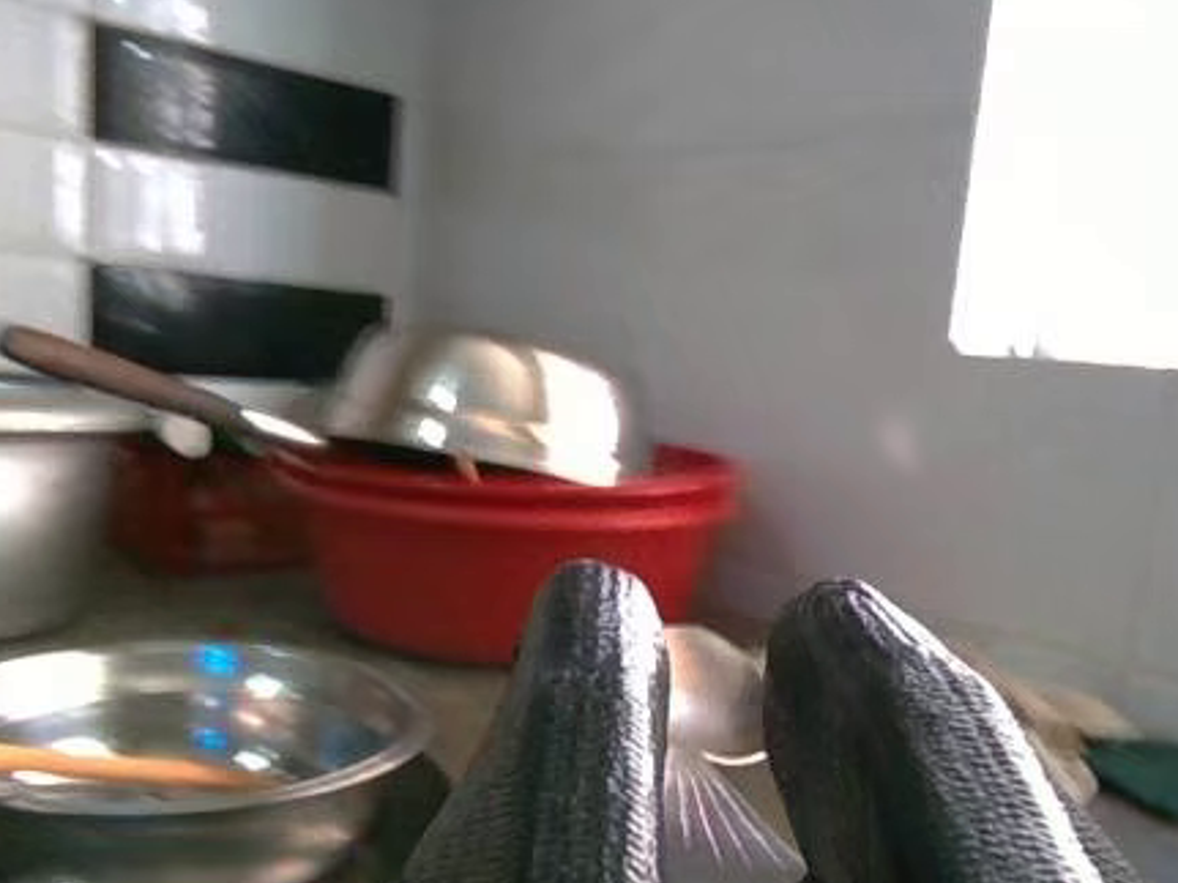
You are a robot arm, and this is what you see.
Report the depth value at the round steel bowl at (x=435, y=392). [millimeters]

~607 millimeters

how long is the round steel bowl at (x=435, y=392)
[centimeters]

~17.2 centimeters

